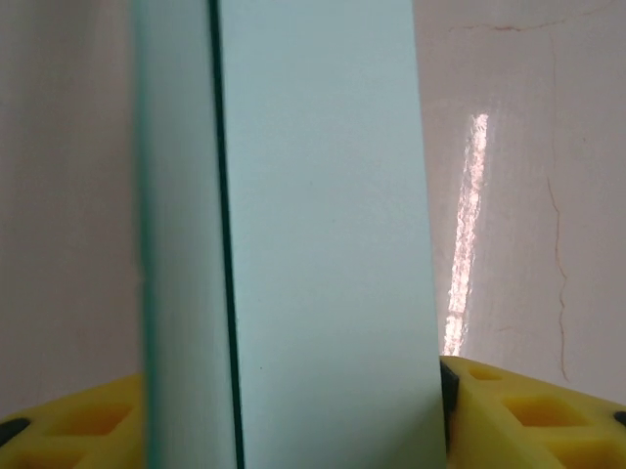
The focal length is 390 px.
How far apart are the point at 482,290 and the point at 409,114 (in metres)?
0.131

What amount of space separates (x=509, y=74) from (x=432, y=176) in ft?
0.213

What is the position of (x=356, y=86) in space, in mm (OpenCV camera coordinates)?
(8, -29, 74)

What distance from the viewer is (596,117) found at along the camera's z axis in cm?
19.0

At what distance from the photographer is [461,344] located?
7.02 inches

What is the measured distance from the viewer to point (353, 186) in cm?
7.3

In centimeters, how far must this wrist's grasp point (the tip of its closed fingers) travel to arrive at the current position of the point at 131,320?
10.8

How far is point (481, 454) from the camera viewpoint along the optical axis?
7.0 centimetres

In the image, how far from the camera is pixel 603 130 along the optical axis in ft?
0.623

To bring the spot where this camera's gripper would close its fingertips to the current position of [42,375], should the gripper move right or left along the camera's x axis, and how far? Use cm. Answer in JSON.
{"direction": "left", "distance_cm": 11.7}

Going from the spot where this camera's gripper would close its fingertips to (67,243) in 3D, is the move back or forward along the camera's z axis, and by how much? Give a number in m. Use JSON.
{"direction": "forward", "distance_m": 0.072}

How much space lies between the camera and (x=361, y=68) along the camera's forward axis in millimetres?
75

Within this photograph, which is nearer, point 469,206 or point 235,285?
point 235,285

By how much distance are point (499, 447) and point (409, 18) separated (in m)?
0.082

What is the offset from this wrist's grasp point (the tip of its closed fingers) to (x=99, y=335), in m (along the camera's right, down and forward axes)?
(-0.094, 0.009, 0.071)

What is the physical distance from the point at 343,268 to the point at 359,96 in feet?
0.109

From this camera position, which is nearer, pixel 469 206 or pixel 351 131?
pixel 351 131

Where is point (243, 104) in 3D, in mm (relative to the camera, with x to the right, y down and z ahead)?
(-13, -24, 70)

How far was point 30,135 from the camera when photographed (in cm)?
16.7

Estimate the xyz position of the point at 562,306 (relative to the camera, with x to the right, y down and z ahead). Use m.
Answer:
(0.120, 0.035, 0.184)

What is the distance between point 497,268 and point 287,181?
0.481 feet

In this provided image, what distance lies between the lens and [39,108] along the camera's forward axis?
0.167m

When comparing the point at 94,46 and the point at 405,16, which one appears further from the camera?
the point at 94,46

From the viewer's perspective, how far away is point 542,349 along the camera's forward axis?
182 millimetres

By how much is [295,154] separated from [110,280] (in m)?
0.132
